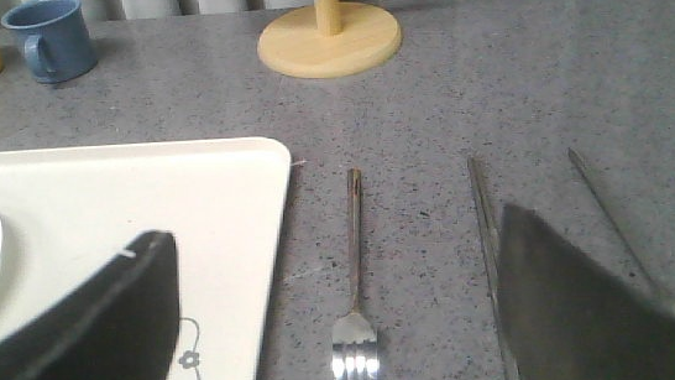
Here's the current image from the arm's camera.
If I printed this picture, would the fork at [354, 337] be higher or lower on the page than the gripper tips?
lower
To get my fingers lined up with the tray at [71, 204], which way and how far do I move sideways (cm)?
19.6 cm left
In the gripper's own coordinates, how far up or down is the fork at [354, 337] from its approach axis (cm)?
16.7 cm down
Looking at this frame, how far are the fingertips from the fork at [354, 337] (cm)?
about 24.0 cm
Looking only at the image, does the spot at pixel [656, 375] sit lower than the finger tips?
yes
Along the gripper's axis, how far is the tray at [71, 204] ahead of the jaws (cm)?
about 29.7 cm
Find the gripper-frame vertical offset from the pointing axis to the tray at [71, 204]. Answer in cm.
15.7 cm down
